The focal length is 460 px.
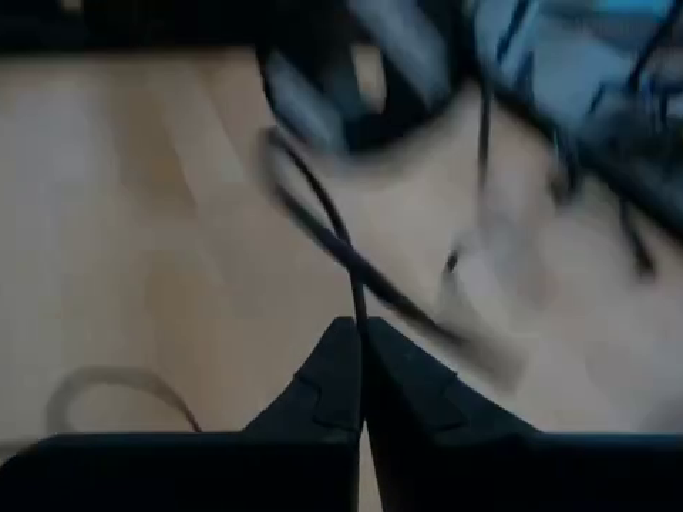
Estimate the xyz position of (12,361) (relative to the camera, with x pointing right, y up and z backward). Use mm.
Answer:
(-157, -50, -209)

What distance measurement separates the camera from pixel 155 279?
0.849 ft

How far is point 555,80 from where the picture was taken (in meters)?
2.779

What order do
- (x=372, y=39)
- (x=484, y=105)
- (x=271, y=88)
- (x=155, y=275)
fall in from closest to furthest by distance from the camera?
(x=372, y=39) < (x=271, y=88) < (x=155, y=275) < (x=484, y=105)

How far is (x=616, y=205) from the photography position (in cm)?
39.9

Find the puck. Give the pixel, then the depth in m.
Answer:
(333, 86), 0.152 m

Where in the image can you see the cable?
[359,296]

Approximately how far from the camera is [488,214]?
0.361 m

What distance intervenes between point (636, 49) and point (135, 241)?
3.905 m

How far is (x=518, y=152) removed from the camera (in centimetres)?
43.6

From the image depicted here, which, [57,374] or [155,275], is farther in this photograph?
[155,275]

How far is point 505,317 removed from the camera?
288 millimetres

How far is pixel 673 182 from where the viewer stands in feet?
6.916

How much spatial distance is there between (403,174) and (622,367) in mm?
202

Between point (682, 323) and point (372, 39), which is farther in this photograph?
point (682, 323)

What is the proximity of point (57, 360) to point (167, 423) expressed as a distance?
0.210 feet

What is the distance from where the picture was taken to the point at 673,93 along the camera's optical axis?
2370mm

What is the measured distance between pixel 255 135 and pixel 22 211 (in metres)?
0.180

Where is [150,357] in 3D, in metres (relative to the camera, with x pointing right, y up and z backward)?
(-0.096, -0.051, -0.225)
